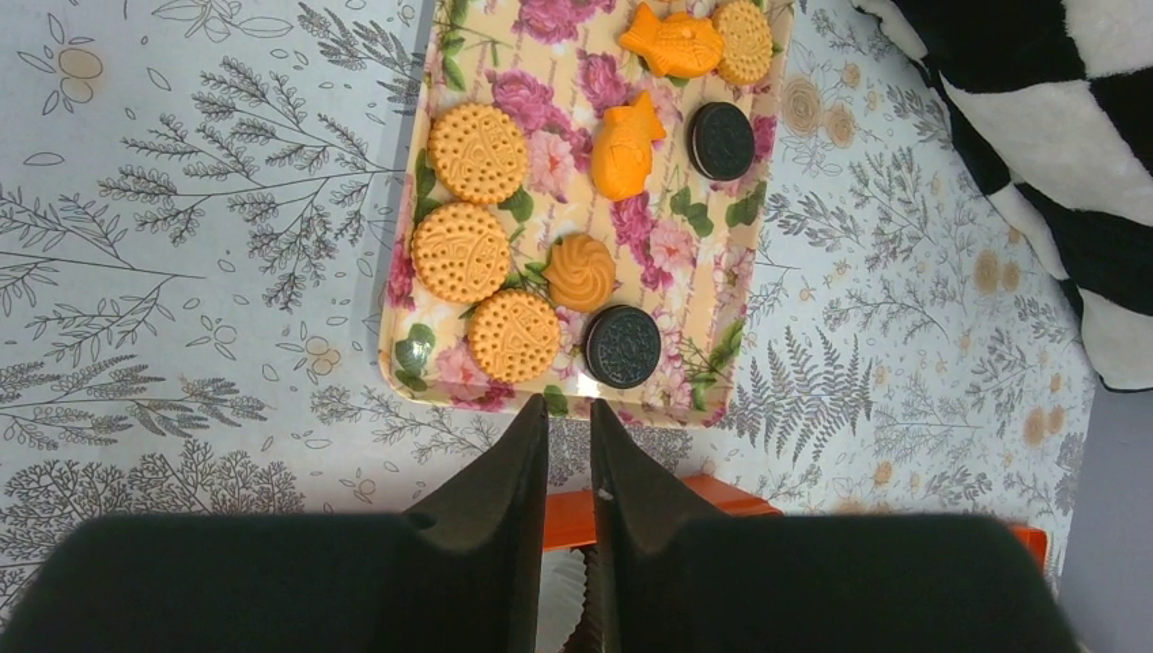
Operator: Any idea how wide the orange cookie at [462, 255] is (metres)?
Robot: 0.046 m or so.
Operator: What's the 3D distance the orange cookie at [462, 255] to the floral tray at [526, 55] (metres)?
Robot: ~0.110 m
